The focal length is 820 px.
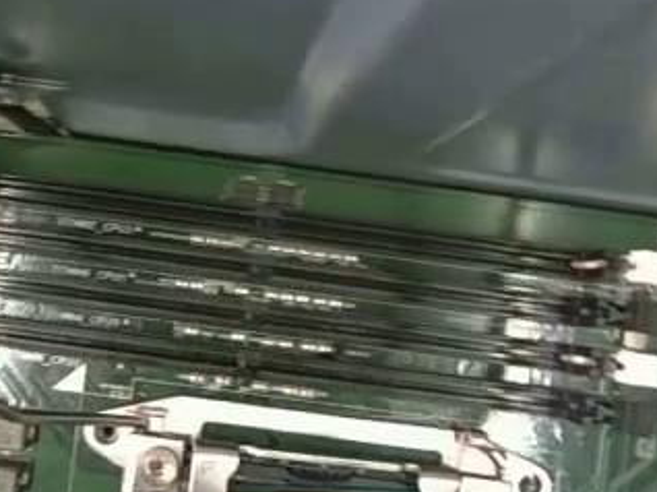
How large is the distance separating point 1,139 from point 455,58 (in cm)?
10.7

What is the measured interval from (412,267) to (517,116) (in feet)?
0.19

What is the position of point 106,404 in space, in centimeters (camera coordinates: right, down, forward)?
(-4.8, 3.4, 17.3)

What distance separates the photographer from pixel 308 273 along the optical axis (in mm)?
180

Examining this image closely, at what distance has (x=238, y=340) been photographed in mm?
177

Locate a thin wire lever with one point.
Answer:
(58,414)

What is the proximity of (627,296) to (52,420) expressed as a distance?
12.1cm

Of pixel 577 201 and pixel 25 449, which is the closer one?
pixel 25 449

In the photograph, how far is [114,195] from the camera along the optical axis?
0.572ft

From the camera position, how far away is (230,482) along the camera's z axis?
0.556 ft

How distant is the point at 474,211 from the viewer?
0.615ft

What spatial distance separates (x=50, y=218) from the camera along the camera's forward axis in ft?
0.56

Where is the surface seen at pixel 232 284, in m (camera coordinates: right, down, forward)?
(-0.021, 0.008, 0.178)

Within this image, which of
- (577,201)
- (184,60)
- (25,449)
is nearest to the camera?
(184,60)

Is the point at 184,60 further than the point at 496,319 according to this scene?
No

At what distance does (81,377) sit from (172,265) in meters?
0.03

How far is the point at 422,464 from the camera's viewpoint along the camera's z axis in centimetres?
18.1

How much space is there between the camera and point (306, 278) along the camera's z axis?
180 millimetres
